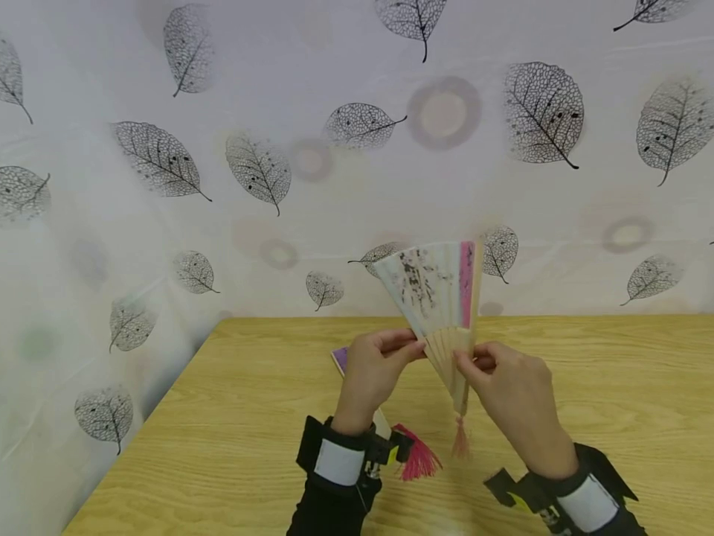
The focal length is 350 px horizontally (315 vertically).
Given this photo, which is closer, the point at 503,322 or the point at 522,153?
the point at 522,153

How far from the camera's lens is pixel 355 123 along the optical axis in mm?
506

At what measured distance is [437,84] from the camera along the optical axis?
0.462m

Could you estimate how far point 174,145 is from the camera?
566 millimetres

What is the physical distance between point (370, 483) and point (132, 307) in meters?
0.512

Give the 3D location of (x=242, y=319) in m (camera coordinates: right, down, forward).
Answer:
(-0.255, 0.128, 0.779)

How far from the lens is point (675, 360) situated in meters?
0.552

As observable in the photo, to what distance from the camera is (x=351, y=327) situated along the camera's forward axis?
28.35 inches

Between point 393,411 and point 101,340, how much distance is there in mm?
449

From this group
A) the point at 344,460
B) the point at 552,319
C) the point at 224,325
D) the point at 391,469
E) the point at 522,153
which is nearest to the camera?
the point at 344,460

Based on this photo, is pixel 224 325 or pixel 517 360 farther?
pixel 224 325

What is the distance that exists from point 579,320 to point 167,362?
0.790 metres

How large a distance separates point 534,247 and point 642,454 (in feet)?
1.111

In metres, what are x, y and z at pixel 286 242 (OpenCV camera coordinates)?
(-0.131, -0.053, 0.648)

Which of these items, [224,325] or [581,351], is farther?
[224,325]

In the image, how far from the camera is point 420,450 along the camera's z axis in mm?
473

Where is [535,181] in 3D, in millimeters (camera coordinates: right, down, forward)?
(269, -144, 532)

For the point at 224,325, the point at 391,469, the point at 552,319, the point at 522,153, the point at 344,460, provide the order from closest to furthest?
the point at 344,460 → the point at 391,469 → the point at 522,153 → the point at 552,319 → the point at 224,325

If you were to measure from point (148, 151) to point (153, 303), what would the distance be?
0.967ft

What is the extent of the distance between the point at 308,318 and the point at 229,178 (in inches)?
13.81

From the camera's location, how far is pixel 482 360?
378 millimetres

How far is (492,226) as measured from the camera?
0.585 m

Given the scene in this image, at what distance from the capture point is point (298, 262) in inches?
26.60
